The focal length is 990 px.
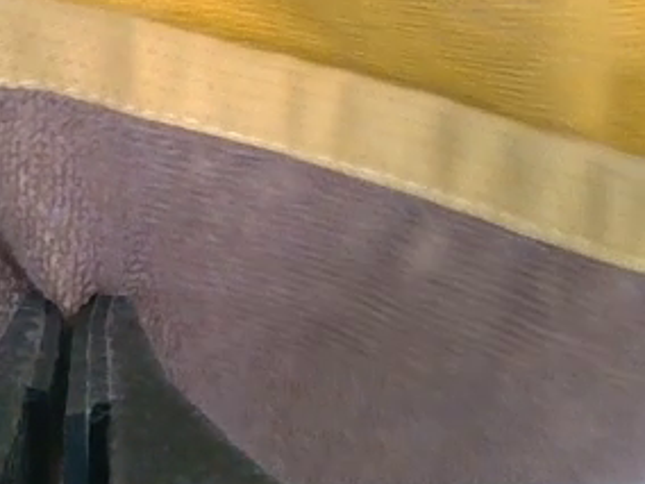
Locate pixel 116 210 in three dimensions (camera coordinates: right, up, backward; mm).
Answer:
(-32, 5, -151)

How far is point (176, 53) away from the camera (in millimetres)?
152

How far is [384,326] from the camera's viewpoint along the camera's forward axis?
0.544 feet

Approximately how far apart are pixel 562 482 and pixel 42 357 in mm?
101

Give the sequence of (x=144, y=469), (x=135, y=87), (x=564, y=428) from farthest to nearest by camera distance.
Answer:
1. (x=564, y=428)
2. (x=135, y=87)
3. (x=144, y=469)

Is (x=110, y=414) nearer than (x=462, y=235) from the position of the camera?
Yes

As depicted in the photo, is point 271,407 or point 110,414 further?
point 271,407

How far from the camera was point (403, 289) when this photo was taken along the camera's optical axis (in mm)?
164

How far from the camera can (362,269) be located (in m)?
0.16

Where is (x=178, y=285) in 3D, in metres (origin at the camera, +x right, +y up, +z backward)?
(-0.024, -0.007, -0.157)

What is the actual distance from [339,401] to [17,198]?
0.06 metres

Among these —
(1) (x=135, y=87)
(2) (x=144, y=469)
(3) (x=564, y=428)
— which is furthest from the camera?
(3) (x=564, y=428)

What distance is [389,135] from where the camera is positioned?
160 millimetres

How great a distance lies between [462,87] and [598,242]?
0.107 feet

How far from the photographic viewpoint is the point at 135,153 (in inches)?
5.92

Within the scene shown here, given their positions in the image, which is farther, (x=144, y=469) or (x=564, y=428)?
(x=564, y=428)

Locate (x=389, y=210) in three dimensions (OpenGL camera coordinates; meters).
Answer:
(0.010, 0.005, -0.161)

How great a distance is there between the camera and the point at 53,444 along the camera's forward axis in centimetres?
8.7

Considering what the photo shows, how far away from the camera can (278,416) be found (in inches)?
6.57

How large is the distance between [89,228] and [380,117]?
4.9 cm

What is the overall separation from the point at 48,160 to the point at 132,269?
0.02m

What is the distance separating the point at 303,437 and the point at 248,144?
5.0cm

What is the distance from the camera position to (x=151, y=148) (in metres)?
0.15
